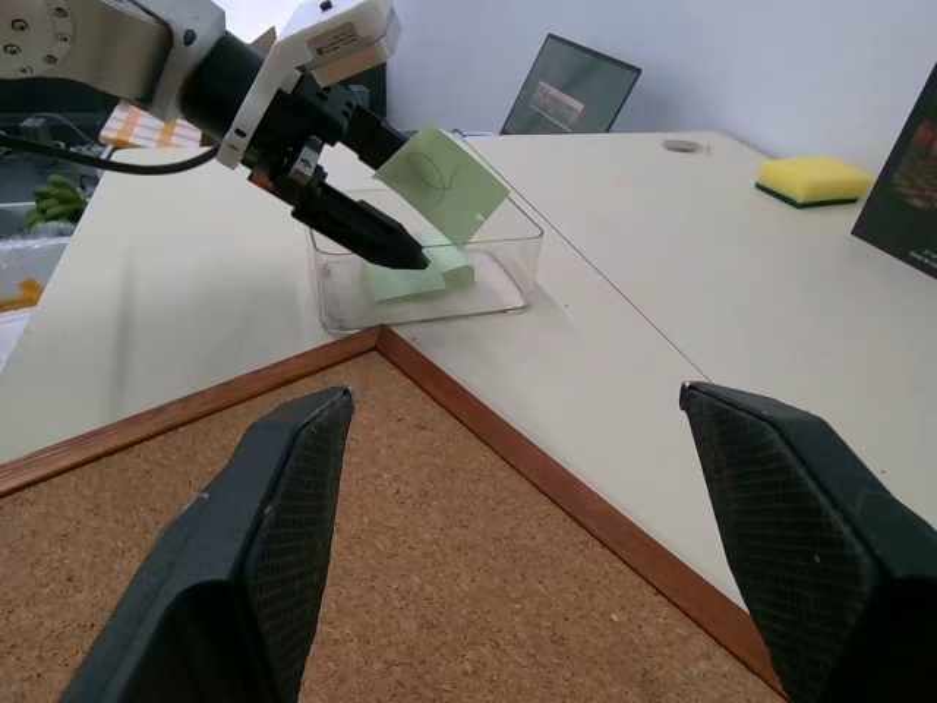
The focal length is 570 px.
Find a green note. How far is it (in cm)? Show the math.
Location: (434, 175)
Endpoints: (402, 148), (486, 220)
Span in the image = √((486 − 402)² + (220 − 148)²) = 111 px
Actual span ≈ 6.5 cm
Distance from the camera = focal length × actual span ÷ span in the image = 570 × 6.5 ÷ 111 = 33.4 cm
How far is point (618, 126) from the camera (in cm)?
104.6
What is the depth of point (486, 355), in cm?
35.7
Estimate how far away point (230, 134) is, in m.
0.275
